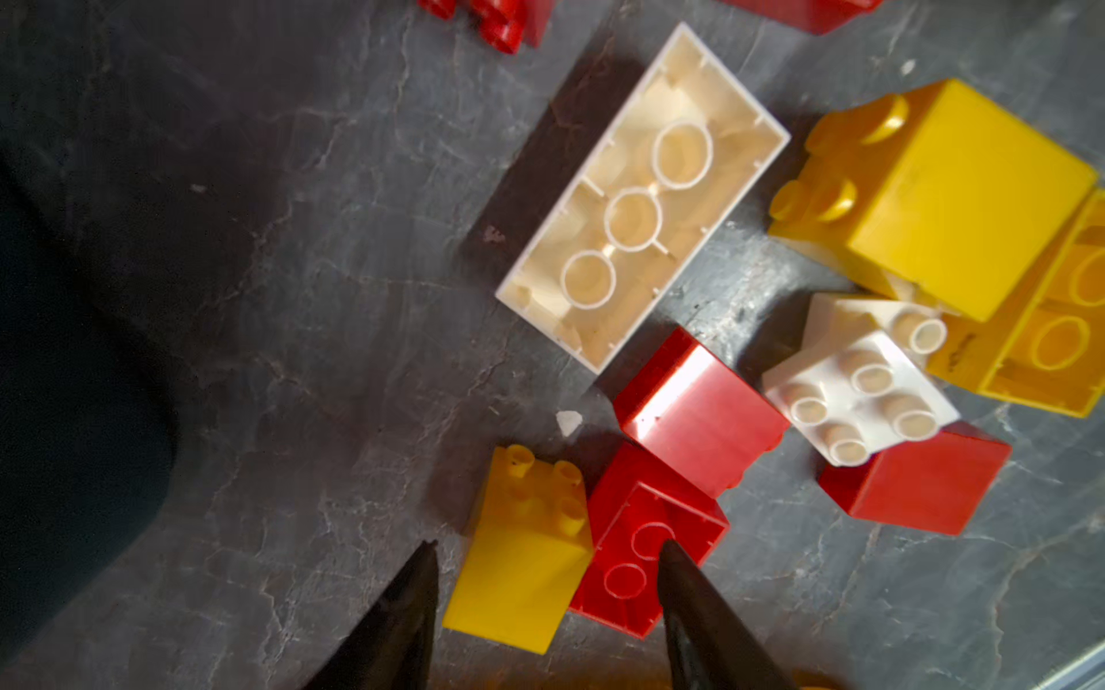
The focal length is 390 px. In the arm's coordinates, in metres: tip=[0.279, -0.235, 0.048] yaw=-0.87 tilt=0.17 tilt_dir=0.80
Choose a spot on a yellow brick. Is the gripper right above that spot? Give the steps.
Yellow brick: pixel (519, 574)
Where the gripper would land: (545, 532)
Offset right in the picture ≈ -0.007 m
Offset up in the picture ≈ -0.013 m
Picture right, in the arm's axes = (cos(yaw), sin(yaw)) = (cos(-0.87), sin(-0.87)) = (0.645, -0.764)
Picture up, in the arm's axes = (-sin(yaw), cos(yaw)) = (0.764, 0.645)
Move = offset right × picture right + offset up × picture up = -0.007 × (0.645, -0.764) + (-0.013) × (0.764, 0.645) = (-0.014, -0.003) m
Target = tip + move = (0.279, -0.235) + (-0.014, -0.003) = (0.265, -0.238) m
Distance to move = √((-0.014)² + (-0.003)²) = 0.014 m
Lined up (within 0.02 m)? 0.014 < 0.02, so yes
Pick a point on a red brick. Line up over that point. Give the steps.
Red brick: pixel (628, 538)
Where the gripper would land: (545, 532)
Offset right in the picture ≈ 0.024 m
Offset up in the picture ≈ -0.011 m
Picture right, in the arm's axes = (cos(yaw), sin(yaw)) = (cos(-0.87), sin(-0.87)) = (0.645, -0.764)
Picture up, in the arm's axes = (-sin(yaw), cos(yaw)) = (0.764, 0.645)
Move = offset right × picture right + offset up × picture up = 0.024 × (0.645, -0.764) + (-0.011) × (0.764, 0.645) = (0.007, -0.025) m
Target = tip + move = (0.279, -0.235) + (0.007, -0.025) = (0.286, -0.260) m
Distance to move = √(0.007² + (-0.025)²) = 0.026 m
Lined up before the move (within 0.02 m)? 0.026 ≥ 0.02, so no
